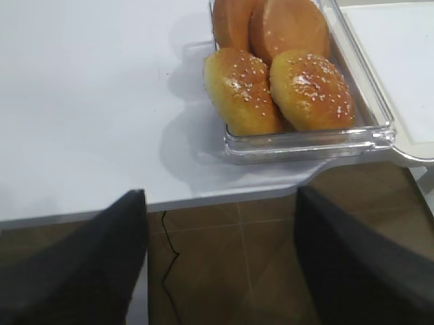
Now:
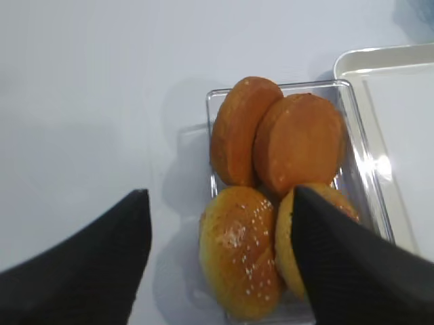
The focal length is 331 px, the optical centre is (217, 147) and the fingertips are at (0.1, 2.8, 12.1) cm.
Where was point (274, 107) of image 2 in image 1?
out of view
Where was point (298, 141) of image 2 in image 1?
[289, 21]
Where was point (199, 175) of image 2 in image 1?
[201, 74]
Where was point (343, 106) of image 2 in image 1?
[326, 14]
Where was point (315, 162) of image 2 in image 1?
[304, 45]
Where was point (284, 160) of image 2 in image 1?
[277, 34]
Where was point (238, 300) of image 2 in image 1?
[238, 107]
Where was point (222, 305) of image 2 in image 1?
[223, 116]
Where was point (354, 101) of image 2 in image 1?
[338, 10]
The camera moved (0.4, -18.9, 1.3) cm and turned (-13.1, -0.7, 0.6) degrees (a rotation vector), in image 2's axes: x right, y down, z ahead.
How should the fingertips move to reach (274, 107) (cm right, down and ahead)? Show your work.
Same point in image 1: out of view, so can't triangulate
Depth by eye ≈ 27.5 cm
Right of the camera = (x - centre x) * depth / focal length = (274 - 217) * 27.5 / 331 = 4.7 cm
Down from the camera = (y - centre y) * depth / focal length = (107 - 147) * 27.5 / 331 = -3.3 cm
Offset = (right, down, depth) - fingertips = (4.7, -3.3, 27.5) - (0.1, 2.8, 12.1) = (4.6, -6.1, 15.4) cm
Between the fingers? no
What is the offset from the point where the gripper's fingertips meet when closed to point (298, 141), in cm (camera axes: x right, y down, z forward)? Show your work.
Same point in image 1: (289, 21)
Lens distortion: small
With the camera's turn undone = (289, 21) rotated by (13.1, 0.7, -0.6) degrees = (301, -77)
Shift in y = -77 - 141 = -218 px
Pixels from centre = -77 - 147 = -224 px
Depth = (focal length * move down - pixels from centre * move ahead) / shift = (331 * (-18.9) - (-224) * 1.3) / (-218) = (-6255.9 - (-291.2)) / (-218) = -5964.7 / (-218) = 27.4 cm
Right of the camera = (x - centre x) * depth / focal length = (298 - 217) * 27.4 / 331 = 6.7 cm
Down from the camera = (y - centre y) * depth / focal length = (141 - 147) * 27.4 / 331 = -0.5 cm
Offset = (right, down, depth) - fingertips = (6.7, -0.5, 27.4) - (0.1, 2.8, 12.1) = (6.6, -3.3, 15.3) cm
Between the fingers? no
